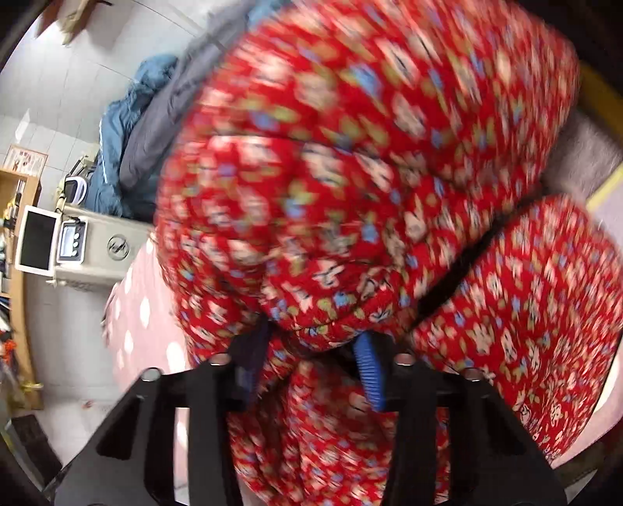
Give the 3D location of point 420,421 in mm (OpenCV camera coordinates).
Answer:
(29, 45, 49)

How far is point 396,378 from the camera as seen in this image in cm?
6.8

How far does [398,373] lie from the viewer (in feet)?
0.230

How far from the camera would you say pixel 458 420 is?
5.2 cm

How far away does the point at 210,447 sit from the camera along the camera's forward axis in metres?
0.041

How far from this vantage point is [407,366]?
0.071 m

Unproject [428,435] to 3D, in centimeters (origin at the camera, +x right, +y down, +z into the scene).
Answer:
(3.0, 4.6, 4.4)

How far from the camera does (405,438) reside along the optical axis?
0.146ft

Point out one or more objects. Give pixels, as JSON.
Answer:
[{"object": "blurred garment", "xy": [370, 175]}, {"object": "tablet", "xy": [37, 238]}]

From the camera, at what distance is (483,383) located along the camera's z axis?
5.7 cm

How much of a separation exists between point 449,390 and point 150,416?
9.3 centimetres

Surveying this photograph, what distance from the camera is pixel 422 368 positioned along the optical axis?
6.9 centimetres
